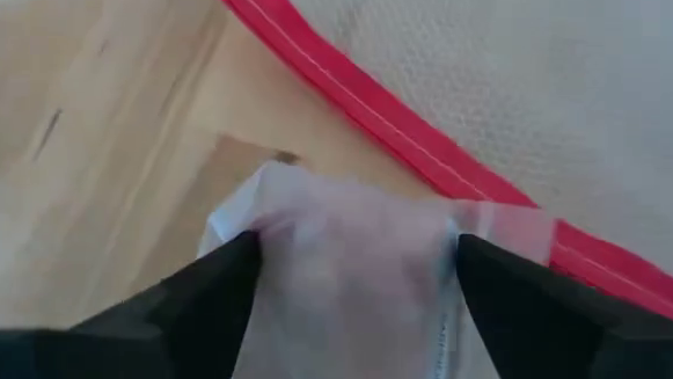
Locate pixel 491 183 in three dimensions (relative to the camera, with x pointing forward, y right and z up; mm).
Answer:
(111, 45, 2)

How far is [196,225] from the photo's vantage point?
4.14 inches

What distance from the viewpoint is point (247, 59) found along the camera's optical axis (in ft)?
0.383

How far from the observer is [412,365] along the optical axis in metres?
0.103

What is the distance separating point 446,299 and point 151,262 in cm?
8.1

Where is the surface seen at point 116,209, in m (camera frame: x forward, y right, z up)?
(0.105, -0.063, -0.006)

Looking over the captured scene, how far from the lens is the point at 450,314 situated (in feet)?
0.340

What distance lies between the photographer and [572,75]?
0.122 metres

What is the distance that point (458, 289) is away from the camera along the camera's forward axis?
0.343 feet

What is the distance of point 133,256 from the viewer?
101 mm

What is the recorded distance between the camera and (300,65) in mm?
117

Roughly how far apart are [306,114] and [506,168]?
6.2 centimetres

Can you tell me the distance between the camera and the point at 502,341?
86 mm

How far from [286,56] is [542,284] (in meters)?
0.092

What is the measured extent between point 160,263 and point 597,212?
0.126 metres

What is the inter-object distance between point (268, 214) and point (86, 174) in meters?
0.056

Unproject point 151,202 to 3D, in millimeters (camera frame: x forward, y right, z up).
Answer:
(105, -53, -4)

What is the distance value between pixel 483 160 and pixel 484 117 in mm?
14
